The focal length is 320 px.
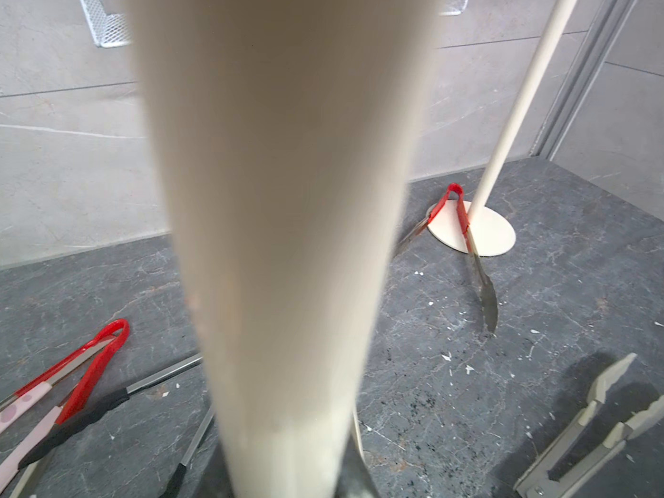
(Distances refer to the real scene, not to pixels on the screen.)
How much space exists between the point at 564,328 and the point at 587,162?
48.5cm

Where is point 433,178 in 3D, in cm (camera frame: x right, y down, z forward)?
(20.3, -13.8, 70.0)

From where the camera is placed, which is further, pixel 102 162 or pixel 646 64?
pixel 646 64

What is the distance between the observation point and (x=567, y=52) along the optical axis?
2.272 feet

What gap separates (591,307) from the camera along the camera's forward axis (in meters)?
0.482

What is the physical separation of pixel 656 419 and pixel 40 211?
2.576ft

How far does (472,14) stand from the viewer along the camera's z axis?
1.831 ft

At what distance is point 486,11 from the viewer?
0.566 m

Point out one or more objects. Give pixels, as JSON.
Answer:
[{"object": "pole", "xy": [283, 216]}]

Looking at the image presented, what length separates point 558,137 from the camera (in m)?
0.792

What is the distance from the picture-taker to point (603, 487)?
1.079 ft

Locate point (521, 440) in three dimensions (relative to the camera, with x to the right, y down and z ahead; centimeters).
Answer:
(18.0, 17.5, 34.6)

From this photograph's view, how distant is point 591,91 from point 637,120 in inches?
3.91

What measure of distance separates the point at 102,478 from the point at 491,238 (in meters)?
0.588

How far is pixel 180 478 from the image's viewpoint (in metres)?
0.267

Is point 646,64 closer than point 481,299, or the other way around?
point 481,299

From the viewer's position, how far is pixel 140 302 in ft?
1.341

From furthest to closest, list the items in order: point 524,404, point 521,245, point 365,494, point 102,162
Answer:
point 521,245
point 102,162
point 524,404
point 365,494
